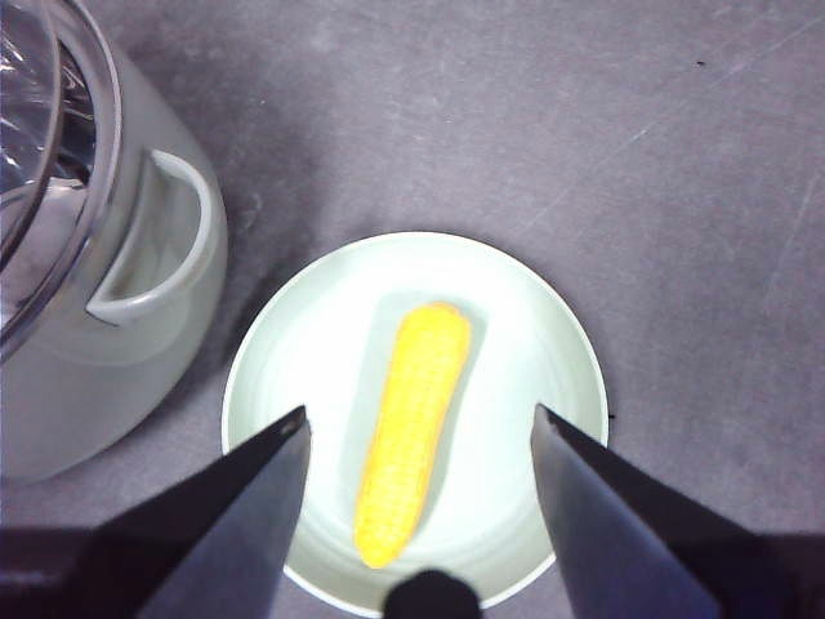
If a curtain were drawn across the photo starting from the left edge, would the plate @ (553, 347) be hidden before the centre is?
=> No
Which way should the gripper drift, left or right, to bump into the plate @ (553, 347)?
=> Right
